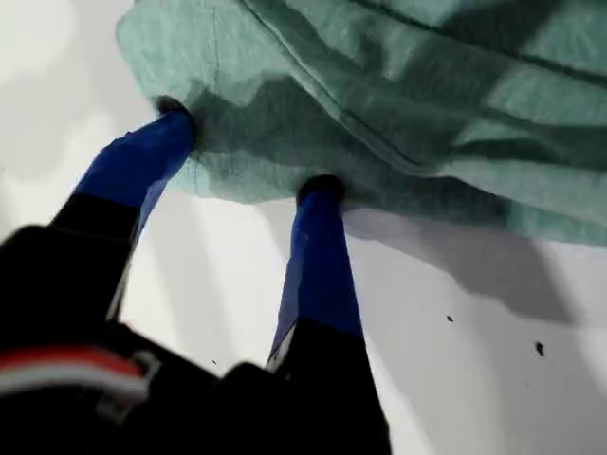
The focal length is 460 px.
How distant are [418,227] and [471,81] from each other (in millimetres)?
51

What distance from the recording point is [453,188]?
130 millimetres

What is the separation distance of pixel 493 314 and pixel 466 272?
0.016 meters

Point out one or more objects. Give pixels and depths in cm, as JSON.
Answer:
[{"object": "shirt", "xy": [427, 85], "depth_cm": 11.7}]

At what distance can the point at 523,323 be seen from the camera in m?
0.144

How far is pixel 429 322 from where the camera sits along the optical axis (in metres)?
0.162

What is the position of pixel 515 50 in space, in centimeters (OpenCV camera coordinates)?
(5.0, -4.1, 11.0)

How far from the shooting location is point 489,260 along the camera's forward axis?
0.468ft

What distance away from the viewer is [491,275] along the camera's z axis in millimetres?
144

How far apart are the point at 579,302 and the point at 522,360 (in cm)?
2.7

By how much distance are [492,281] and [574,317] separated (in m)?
0.023

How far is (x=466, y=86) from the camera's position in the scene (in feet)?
0.375

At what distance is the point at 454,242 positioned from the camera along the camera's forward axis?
14.6cm

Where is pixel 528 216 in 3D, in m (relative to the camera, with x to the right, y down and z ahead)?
(0.060, -0.003, 0.122)

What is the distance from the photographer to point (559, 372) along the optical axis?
0.144 metres
